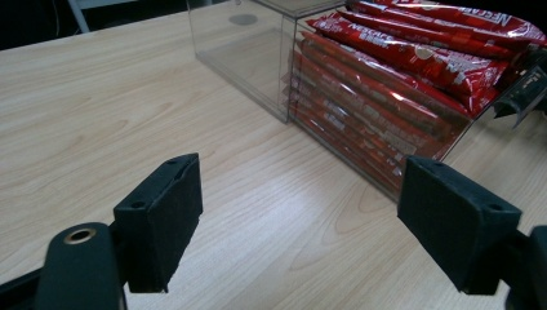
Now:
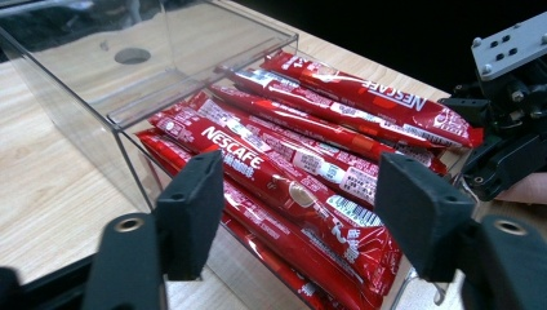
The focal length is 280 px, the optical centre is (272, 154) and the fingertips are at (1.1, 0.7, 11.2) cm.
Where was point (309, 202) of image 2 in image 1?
[429, 54]
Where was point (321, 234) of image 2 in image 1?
[435, 74]
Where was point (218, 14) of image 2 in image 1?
out of view
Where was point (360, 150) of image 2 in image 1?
[457, 45]
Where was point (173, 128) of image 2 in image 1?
[326, 25]
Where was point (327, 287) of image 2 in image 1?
[438, 99]
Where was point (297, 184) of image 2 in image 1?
[421, 46]
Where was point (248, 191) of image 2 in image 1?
[381, 59]
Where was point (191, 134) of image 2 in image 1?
[340, 27]
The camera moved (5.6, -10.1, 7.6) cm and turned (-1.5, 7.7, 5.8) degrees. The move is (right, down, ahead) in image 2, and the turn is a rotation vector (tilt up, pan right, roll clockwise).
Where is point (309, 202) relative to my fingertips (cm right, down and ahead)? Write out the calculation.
In image 1: (429, 54)
Lens distortion: small
Corrected for the turn = (429, 54) rotated by (1.5, -7.7, -5.8) degrees = (374, 39)
Shift in y = 39 - 202 = -163 px
Pixels from centre = 39 - 154 = -115 px
Depth = (focal length × move down - pixels from centre × move ahead) / shift = (280 × (-10.1) - (-115) × 7.6) / (-163) = (-2828 - (-874)) / (-163) = -1954 / (-163) = 12.0 cm
Right of the camera = (x - centre x) × depth / focal length = (309 - 272) × 12.0 / 280 = 1.6 cm
Down from the camera = (y - centre y) × depth / focal length = (202 - 154) × 12.0 / 280 = 2.1 cm
Offset = (right, down, depth) - fingertips = (1.6, 2.1, 12.0) - (1.1, 0.7, 11.2) = (0.5, 1.4, 0.8) cm
Would closing now pinch that exact spot? maybe
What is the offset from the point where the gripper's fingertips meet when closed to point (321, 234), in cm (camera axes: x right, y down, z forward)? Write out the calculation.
In image 1: (435, 74)
Lens distortion: small
Corrected for the turn = (435, 74) rotated by (1.5, -7.7, -5.8) degrees = (381, 58)
Shift in y = 58 - 234 = -176 px
Pixels from centre = 58 - 154 = -96 px
Depth = (focal length × move down - pixels from centre × move ahead) / shift = (280 × (-10.1) - (-96) × 7.6) / (-176) = (-2828 - (-729.6)) / (-176) = -2098.4 / (-176) = 11.9 cm
Right of the camera = (x - centre x) × depth / focal length = (321 - 272) × 11.9 / 280 = 2.1 cm
Down from the camera = (y - centre y) × depth / focal length = (234 - 154) × 11.9 / 280 = 3.4 cm
Offset = (right, down, depth) - fingertips = (2.1, 3.4, 11.9) - (1.1, 0.7, 11.2) = (1.0, 2.7, 0.7) cm
Would closing now pinch that exact spot? no
